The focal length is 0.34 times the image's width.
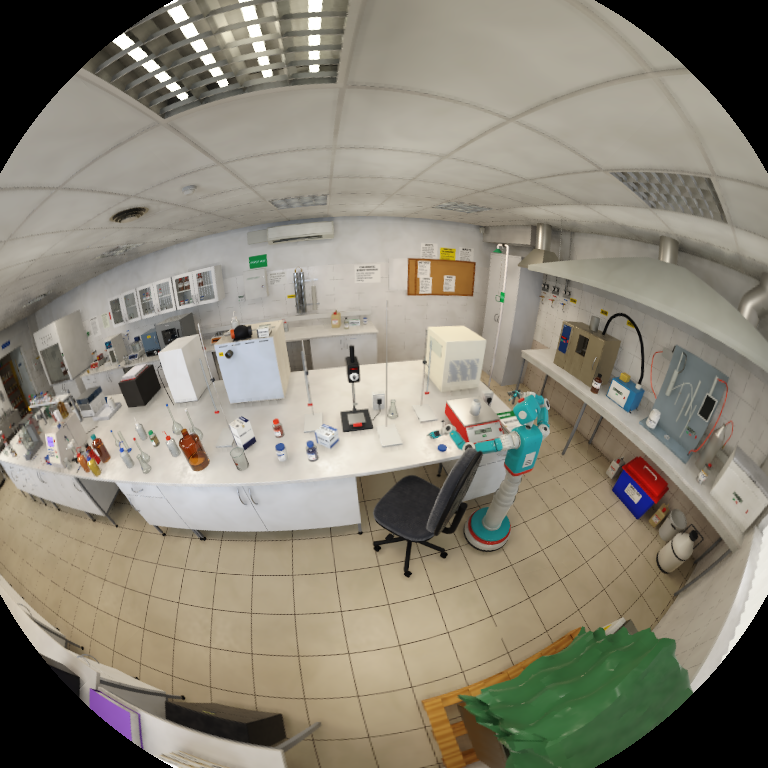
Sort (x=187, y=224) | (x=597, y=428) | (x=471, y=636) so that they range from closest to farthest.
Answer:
(x=471, y=636)
(x=187, y=224)
(x=597, y=428)

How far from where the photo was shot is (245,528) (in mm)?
1613

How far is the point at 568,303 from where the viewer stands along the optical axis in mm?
2923

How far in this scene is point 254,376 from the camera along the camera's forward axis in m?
2.04

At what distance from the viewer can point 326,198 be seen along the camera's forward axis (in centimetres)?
217.7

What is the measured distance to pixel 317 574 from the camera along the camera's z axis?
157.7cm

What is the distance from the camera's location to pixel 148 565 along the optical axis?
1253mm

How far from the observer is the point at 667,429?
4.783 ft

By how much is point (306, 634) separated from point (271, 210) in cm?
390.0

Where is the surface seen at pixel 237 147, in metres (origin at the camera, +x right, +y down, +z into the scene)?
(-0.658, -1.063, 0.710)

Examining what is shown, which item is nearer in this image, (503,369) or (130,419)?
(130,419)

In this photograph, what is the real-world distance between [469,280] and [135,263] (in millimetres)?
6140

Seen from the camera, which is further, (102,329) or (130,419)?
(102,329)

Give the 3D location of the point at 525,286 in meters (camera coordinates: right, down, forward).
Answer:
(2.081, -1.434, 3.318)

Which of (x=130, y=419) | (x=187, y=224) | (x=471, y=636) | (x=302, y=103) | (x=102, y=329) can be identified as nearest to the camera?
(x=302, y=103)

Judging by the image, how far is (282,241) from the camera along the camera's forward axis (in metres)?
3.42

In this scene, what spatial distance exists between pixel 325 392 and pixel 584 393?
8.629ft

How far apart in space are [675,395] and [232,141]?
3.63 meters

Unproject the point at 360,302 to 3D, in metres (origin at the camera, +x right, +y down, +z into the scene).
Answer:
(-0.389, -1.348, 4.215)

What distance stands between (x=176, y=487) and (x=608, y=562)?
11.447 feet

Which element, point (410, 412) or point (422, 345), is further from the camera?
point (422, 345)

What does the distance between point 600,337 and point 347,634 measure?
3.47 m

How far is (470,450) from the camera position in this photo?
1.22 metres
